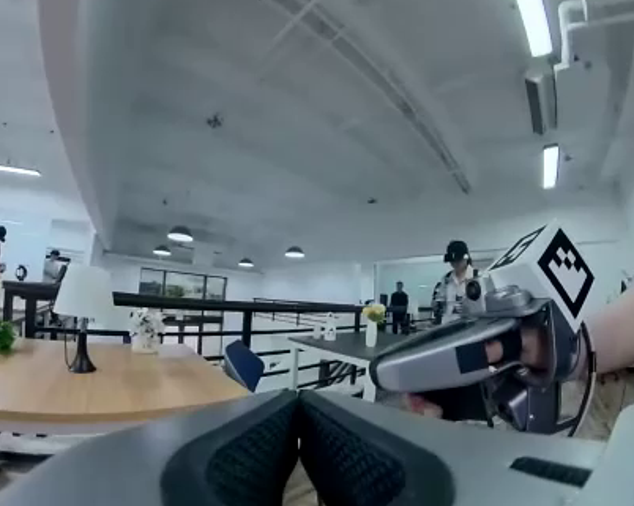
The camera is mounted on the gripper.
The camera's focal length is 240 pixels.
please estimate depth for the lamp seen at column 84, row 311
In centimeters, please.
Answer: 55.7cm
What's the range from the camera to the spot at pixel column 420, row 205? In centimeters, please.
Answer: 582.4cm
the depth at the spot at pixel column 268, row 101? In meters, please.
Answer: 3.135m
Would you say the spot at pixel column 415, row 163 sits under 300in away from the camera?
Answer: yes
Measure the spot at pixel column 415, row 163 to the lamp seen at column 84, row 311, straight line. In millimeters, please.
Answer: 5133mm
